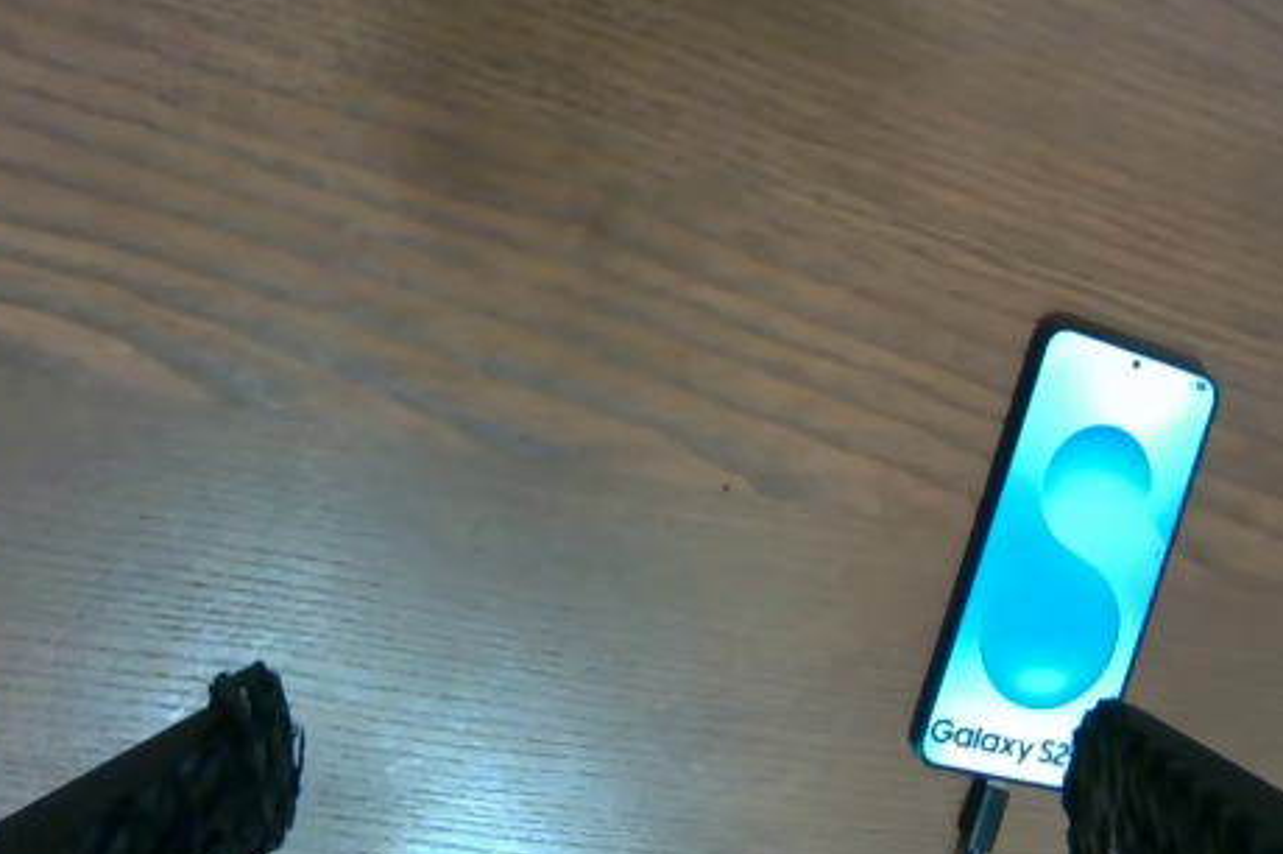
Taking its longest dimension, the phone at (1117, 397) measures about 16 cm.
